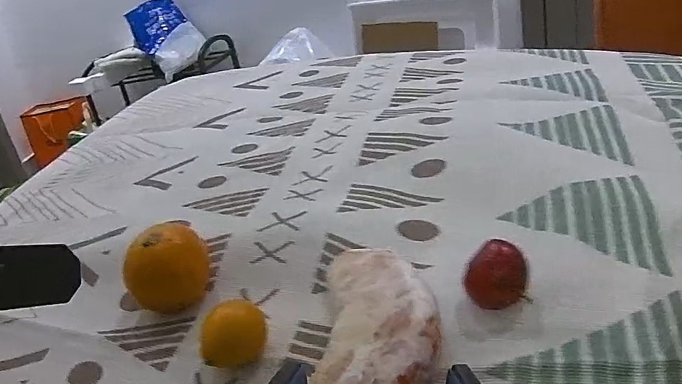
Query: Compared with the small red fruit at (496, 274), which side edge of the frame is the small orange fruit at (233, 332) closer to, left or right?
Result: Left
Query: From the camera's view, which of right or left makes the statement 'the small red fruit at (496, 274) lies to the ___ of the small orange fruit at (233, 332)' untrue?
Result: Left
